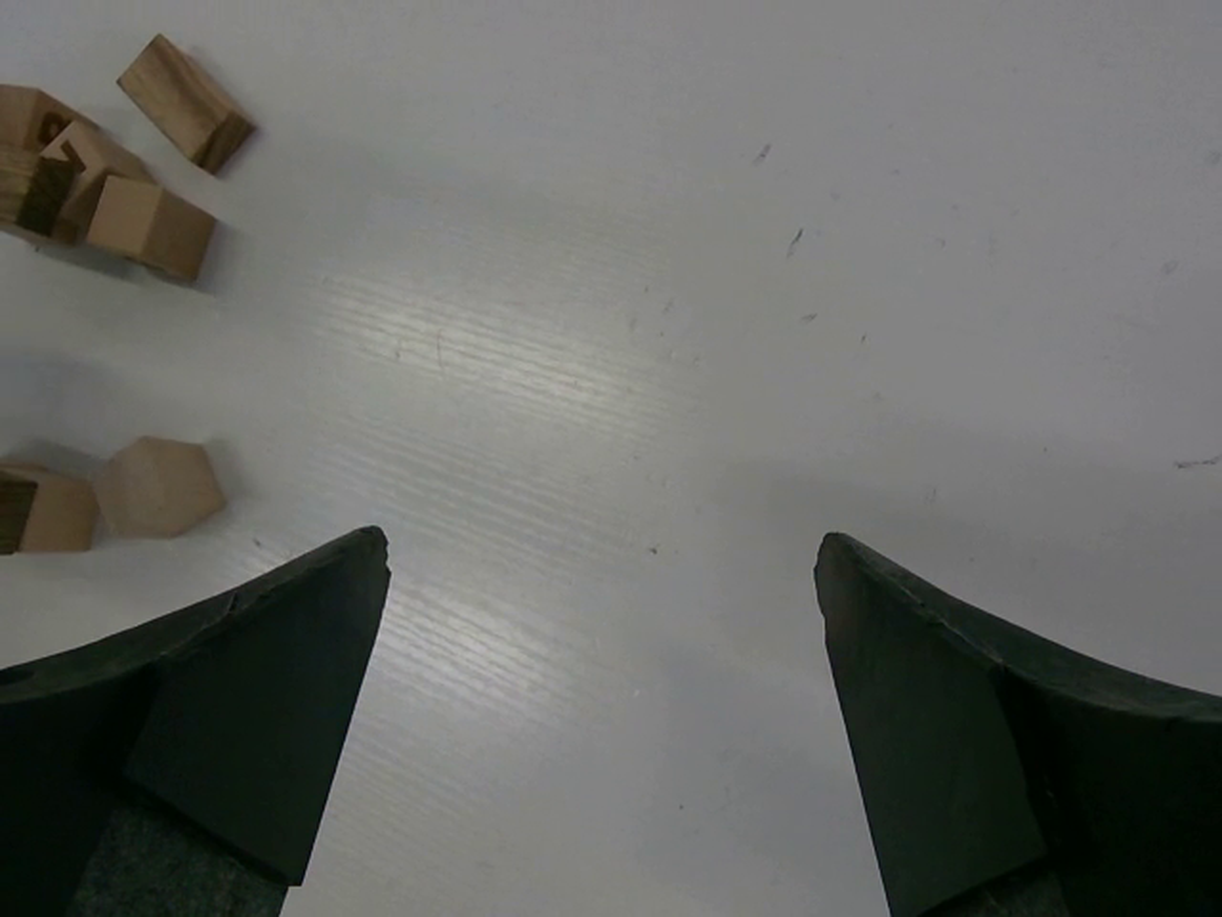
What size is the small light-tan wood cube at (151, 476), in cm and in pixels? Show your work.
Physical span: about 3.9 cm
Edges: (137, 442), (175, 536)
Span in the image = sqrt((175 - 137)^2 + (536 - 442)^2) = 101 px
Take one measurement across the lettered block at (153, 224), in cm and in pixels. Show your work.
Physical span: about 2.9 cm
Edges: (139, 260), (166, 192)
Span in the image = sqrt((166 - 139)^2 + (260 - 192)^2) = 73 px
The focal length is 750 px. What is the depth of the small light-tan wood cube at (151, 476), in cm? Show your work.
Depth = focal length * physical span / span in the image = 750 * 3.9 / 101 = 29.0 cm
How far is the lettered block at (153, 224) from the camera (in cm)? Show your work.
Depth = focal length * physical span / span in the image = 750 * 2.9 / 73 = 29.8 cm
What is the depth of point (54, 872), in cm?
6.8
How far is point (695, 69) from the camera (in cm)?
28.5
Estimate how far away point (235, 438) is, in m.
0.309
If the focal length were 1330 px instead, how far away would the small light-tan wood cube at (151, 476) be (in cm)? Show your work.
Depth = focal length * physical span / span in the image = 1330 * 3.9 / 101 = 51.4 cm
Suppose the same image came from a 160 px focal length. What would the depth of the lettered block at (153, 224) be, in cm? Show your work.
Depth = focal length * physical span / span in the image = 160 * 2.9 / 73 = 6.4 cm
